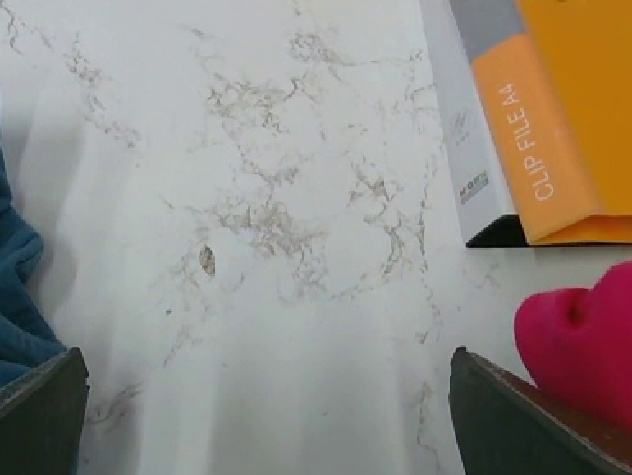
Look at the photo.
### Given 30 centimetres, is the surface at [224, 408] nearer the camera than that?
Yes.

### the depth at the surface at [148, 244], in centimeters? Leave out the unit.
24.3

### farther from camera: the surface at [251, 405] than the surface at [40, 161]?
No.

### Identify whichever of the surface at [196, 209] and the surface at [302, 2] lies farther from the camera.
surface at [302, 2]

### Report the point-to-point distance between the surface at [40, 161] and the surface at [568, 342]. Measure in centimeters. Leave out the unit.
22.3

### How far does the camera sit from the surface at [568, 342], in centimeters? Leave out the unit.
12.3

